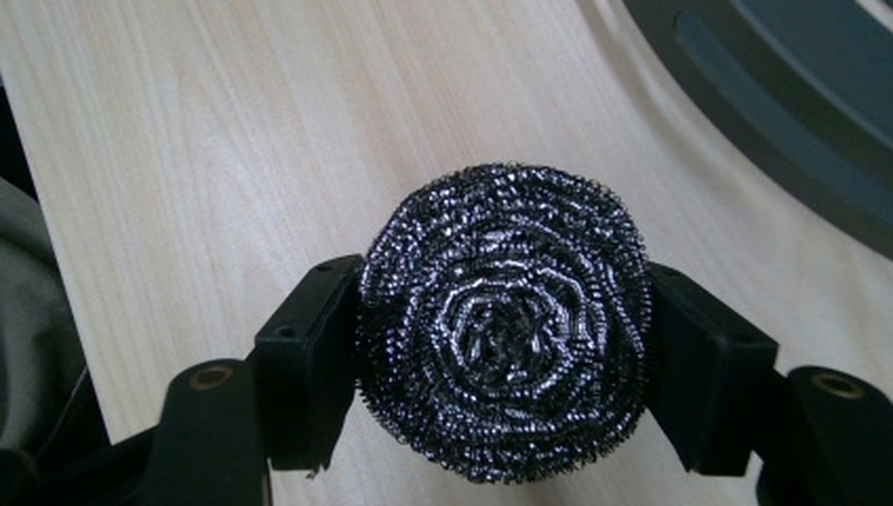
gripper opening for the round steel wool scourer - 45 millimeters
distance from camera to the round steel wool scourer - 67 millimeters
